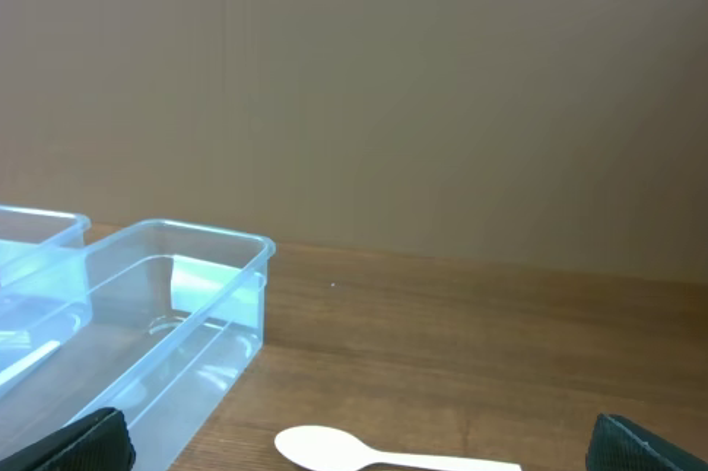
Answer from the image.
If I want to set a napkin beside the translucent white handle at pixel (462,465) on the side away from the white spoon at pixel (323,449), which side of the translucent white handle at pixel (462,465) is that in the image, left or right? Right
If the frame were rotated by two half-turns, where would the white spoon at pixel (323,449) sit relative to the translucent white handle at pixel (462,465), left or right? Left
